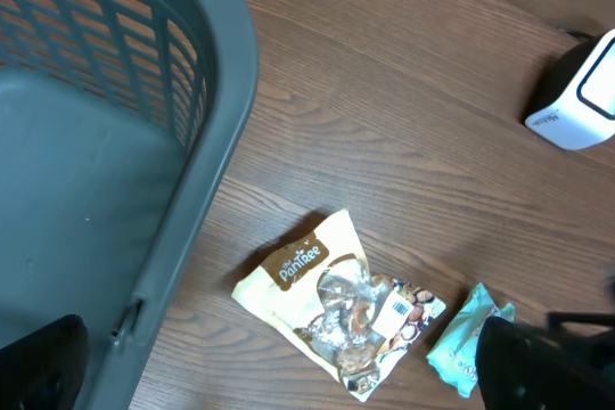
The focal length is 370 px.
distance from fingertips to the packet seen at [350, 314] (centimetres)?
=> 34.4cm.
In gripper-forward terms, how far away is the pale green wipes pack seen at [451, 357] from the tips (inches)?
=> 9.6in.
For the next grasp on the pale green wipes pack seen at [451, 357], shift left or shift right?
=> Right.
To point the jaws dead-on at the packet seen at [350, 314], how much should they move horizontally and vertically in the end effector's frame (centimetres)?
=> 8.2cm right / 22.1cm down.
